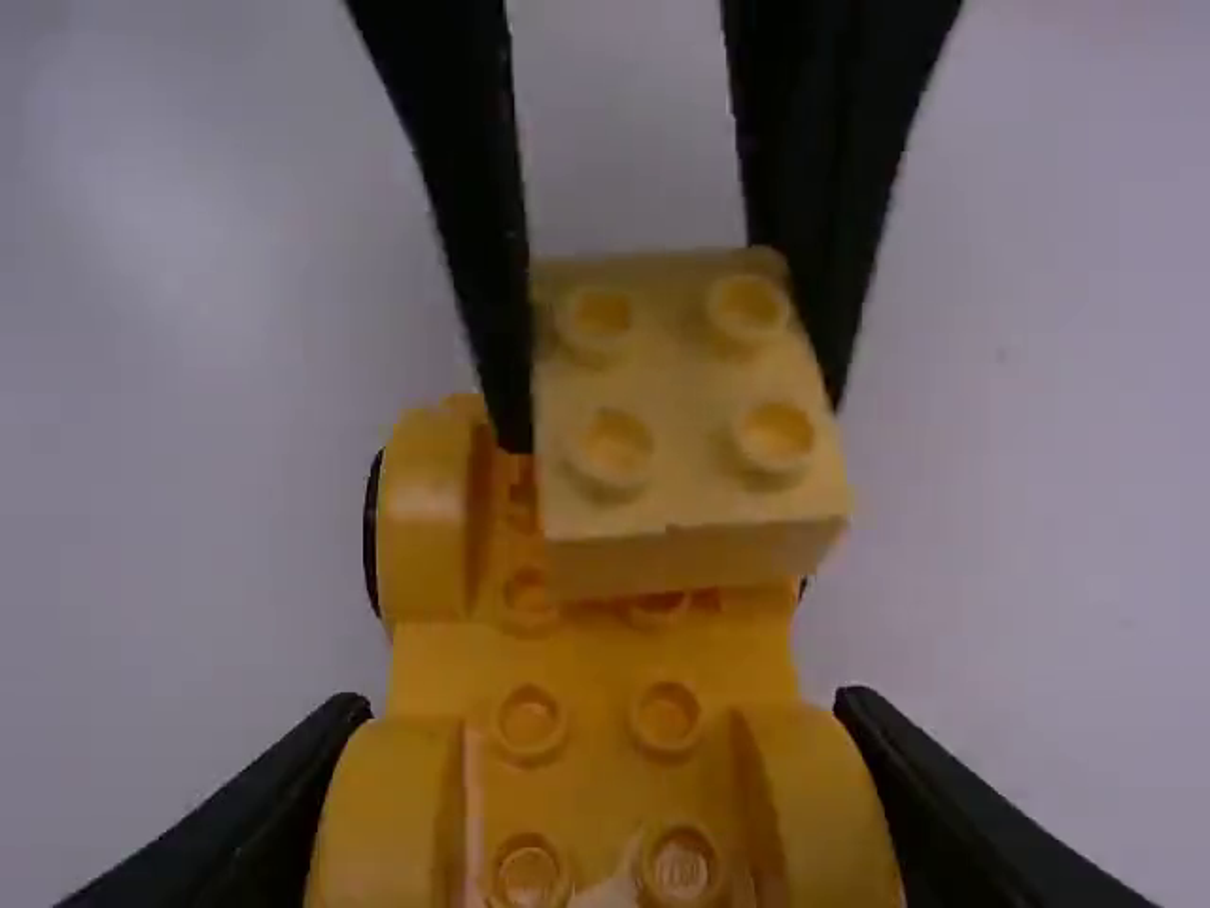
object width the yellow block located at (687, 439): 3.2 cm
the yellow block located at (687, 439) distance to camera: 7.9 cm
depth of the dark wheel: 9.3 cm
